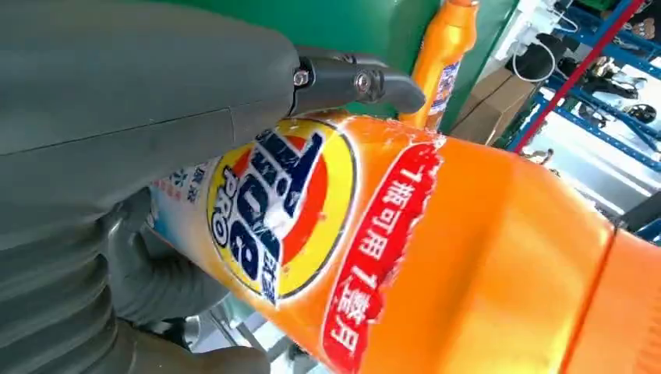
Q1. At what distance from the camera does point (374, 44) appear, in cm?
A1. 43.8 centimetres

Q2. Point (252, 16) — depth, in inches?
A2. 11.2 inches

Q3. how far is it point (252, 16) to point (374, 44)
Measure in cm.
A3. 20.0 centimetres

